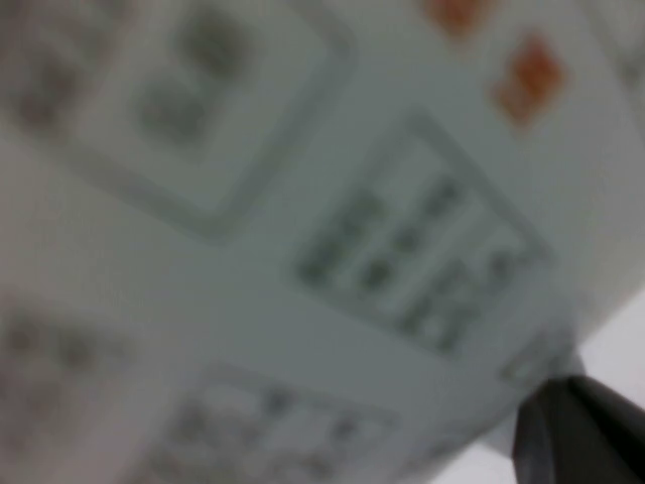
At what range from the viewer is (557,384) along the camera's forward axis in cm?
10.9

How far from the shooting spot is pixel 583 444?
0.291 ft

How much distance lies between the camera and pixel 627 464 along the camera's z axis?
0.278ft

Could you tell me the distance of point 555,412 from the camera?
0.324 ft
